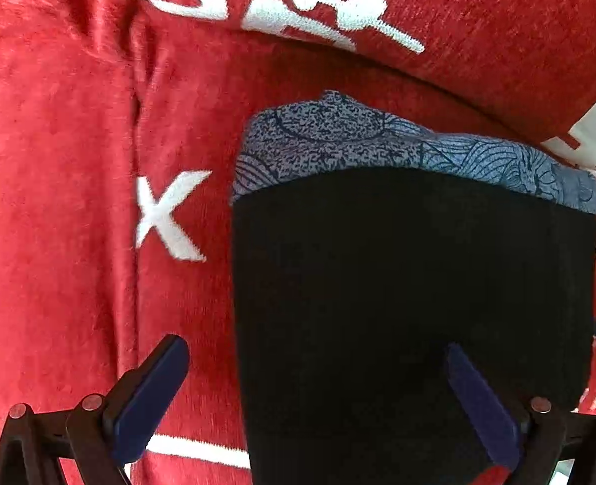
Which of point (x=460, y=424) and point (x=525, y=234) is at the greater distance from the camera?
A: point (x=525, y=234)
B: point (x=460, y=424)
A
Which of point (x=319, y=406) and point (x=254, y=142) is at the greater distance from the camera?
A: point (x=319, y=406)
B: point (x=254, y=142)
B
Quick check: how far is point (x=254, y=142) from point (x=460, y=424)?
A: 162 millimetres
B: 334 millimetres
A
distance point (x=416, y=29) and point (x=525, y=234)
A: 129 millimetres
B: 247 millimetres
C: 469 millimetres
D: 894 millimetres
A
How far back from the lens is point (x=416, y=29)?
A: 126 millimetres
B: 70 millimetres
A
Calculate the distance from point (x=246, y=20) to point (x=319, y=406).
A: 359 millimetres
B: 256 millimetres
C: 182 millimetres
C
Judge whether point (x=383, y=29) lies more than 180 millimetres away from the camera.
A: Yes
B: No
B
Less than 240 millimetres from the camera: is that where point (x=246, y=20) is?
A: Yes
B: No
A
